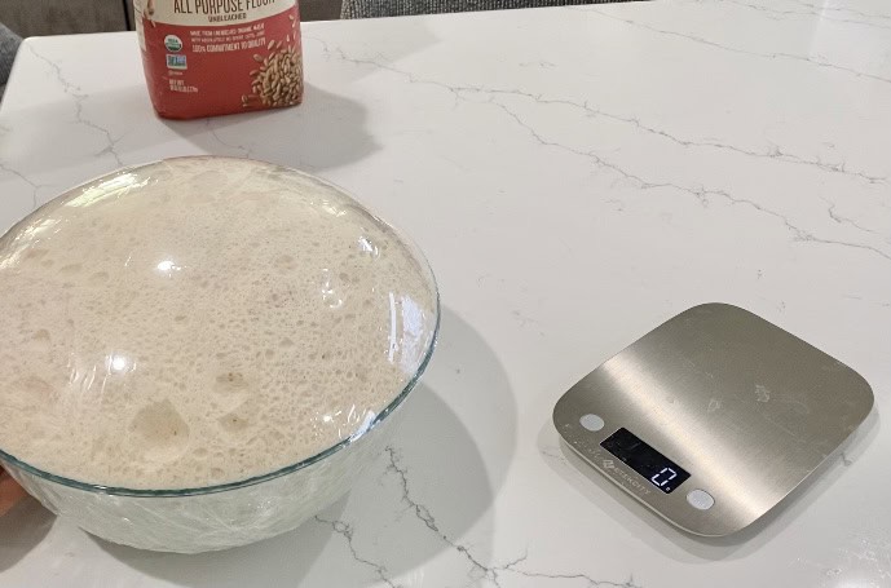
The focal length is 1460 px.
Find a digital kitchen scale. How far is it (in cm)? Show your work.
Pixel: (711, 418)
Edge pixels: (561, 433), (872, 399)
Apparent span = √((872 − 561)² + (433 − 399)²) = 313 px
Actual span ≈ 20.0 cm
Depth = focal length × actual span / apparent span = 1460 × 20.0 / 313 = 93.3 cm
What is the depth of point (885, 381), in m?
0.984
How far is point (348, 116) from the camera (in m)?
1.251
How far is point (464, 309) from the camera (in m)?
1.035
